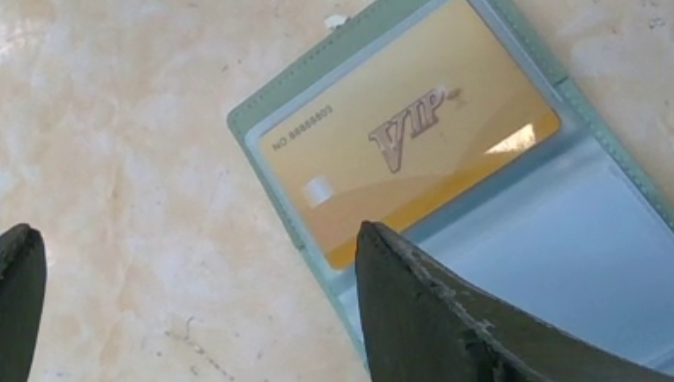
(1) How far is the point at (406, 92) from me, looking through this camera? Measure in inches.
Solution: Approx. 9.7 inches.
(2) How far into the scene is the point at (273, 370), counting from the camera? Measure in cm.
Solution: Approx. 26.6 centimeters.
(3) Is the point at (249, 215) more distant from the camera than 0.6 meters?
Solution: No.
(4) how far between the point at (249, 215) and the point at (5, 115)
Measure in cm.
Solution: Approx. 12.8 centimeters.
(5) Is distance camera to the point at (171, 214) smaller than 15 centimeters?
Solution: No.
